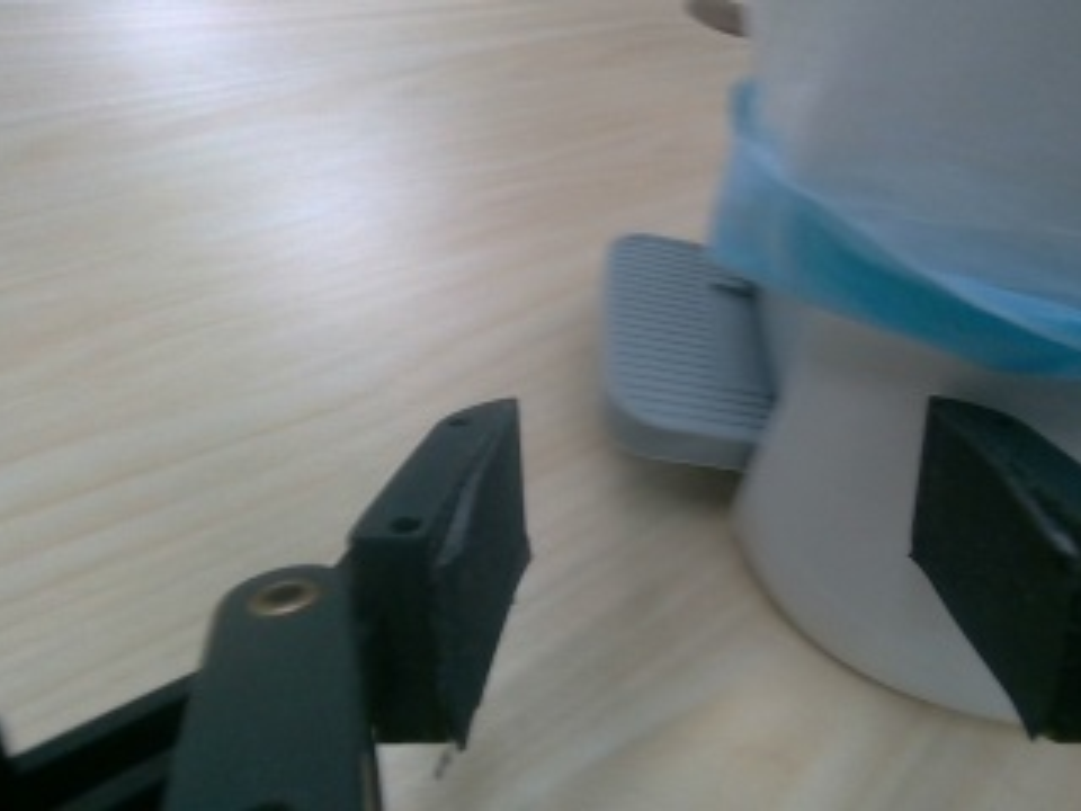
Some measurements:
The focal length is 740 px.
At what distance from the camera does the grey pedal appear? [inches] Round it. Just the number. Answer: 7
